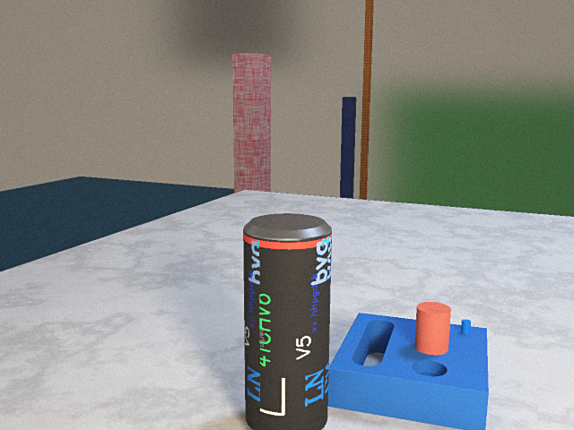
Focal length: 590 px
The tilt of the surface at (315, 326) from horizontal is 90 degrees.
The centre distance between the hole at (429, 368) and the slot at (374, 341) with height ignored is 0.052 m.
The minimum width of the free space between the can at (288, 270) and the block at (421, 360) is 0.008 m.
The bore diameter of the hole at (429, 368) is 0.023 m.
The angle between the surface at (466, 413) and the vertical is 0 degrees.
